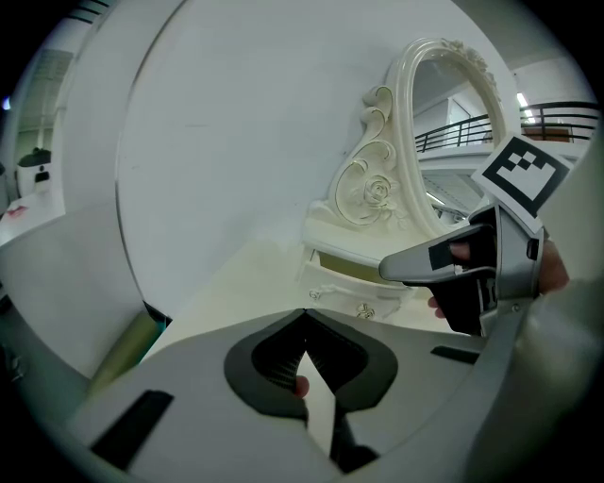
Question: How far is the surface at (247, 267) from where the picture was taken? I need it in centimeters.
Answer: Around 23.9 centimeters

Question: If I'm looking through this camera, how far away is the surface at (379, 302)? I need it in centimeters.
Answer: Around 16.2 centimeters

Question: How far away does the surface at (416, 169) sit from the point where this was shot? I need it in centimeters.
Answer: Around 23.5 centimeters

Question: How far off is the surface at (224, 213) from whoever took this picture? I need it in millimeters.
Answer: Around 339 millimeters

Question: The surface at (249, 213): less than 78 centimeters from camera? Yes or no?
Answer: Yes

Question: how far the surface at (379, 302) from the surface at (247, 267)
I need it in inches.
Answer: Around 8.4 inches

